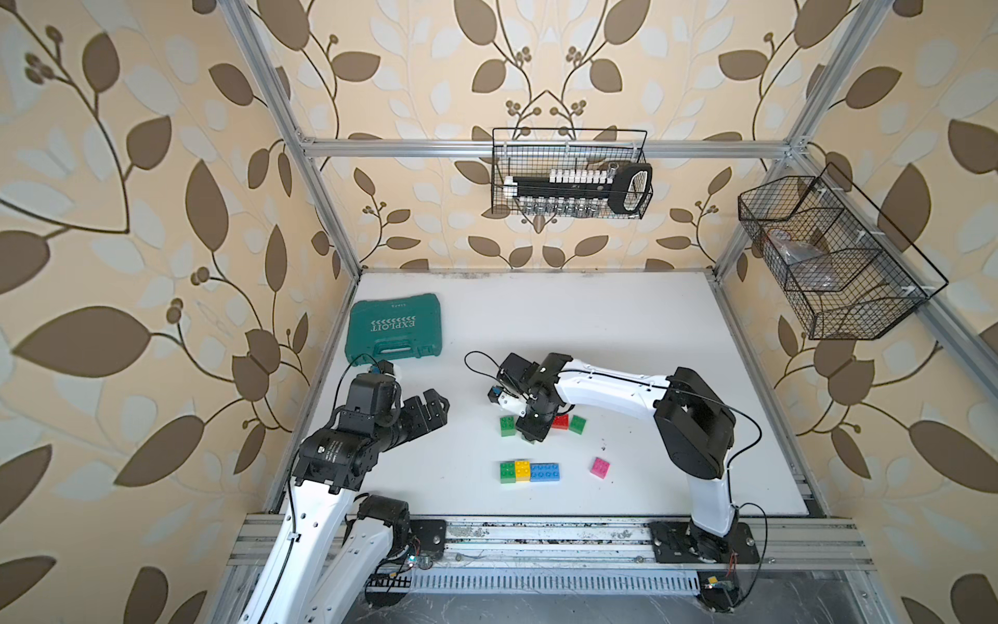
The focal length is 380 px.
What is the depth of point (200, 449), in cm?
66.7
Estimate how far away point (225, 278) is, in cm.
72.5
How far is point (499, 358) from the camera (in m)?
0.73
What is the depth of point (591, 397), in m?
0.59
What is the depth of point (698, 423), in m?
0.52
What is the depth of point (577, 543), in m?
0.77
